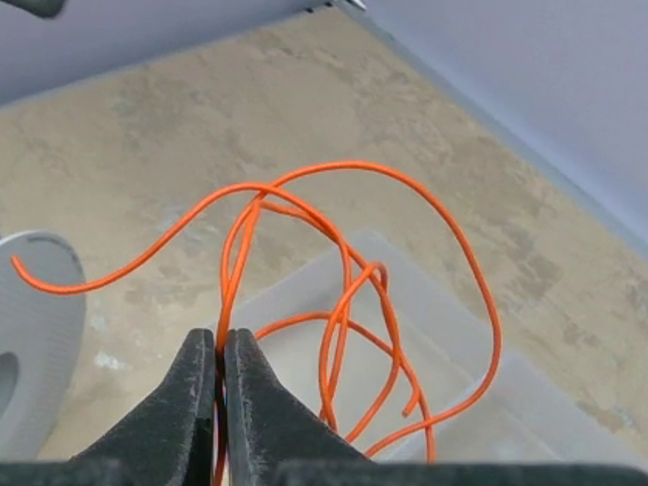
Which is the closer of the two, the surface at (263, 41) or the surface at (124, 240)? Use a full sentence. Of the surface at (263, 41) and the surface at (124, 240), the camera is closer to the surface at (124, 240).
